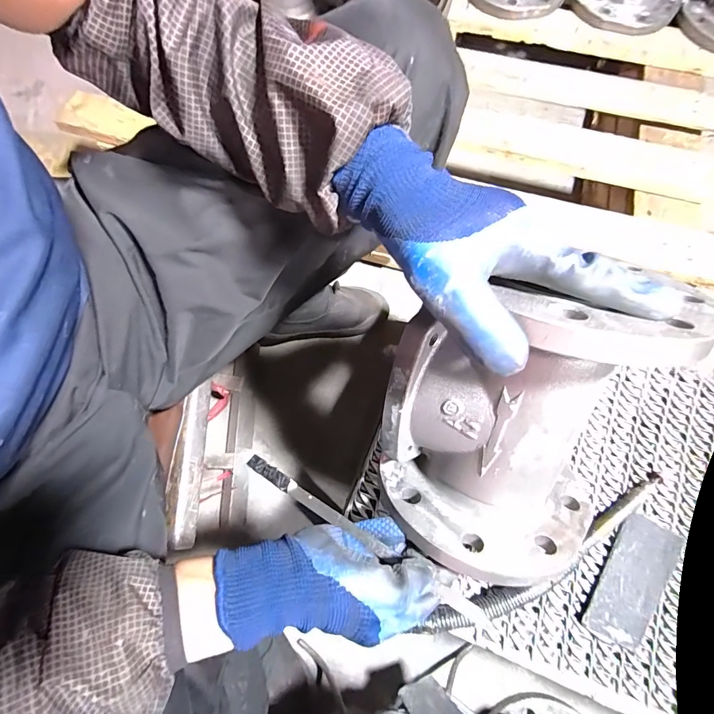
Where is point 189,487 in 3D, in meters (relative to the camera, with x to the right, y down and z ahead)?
(-0.181, 0.142, 0.426)

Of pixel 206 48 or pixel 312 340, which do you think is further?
pixel 312 340

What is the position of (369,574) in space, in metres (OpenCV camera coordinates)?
(0.009, 0.148, 0.267)

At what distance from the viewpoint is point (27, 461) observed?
26.8 cm

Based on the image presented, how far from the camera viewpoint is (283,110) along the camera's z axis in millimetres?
216

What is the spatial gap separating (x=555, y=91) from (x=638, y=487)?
641mm

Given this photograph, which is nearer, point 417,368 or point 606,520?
point 417,368

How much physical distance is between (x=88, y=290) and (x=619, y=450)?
0.561 meters

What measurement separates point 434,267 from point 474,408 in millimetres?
126

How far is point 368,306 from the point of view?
0.685m

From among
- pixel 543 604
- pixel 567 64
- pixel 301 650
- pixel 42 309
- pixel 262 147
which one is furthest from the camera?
pixel 567 64

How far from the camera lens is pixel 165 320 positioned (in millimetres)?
343

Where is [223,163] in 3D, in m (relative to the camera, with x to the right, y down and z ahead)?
(-0.090, -0.131, 0.265)

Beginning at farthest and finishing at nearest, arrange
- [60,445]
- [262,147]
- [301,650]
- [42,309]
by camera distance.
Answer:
[301,650] > [60,445] > [262,147] > [42,309]

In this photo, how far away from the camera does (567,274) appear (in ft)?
0.683

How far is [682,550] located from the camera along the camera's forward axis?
42.6cm

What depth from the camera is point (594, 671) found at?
395 millimetres

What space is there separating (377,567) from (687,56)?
0.962m

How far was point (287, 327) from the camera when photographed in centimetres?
63.5

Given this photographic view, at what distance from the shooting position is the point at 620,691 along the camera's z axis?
1.281 ft

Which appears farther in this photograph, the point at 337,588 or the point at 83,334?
the point at 83,334

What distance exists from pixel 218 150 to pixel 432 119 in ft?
0.512

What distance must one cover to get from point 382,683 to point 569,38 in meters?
1.128
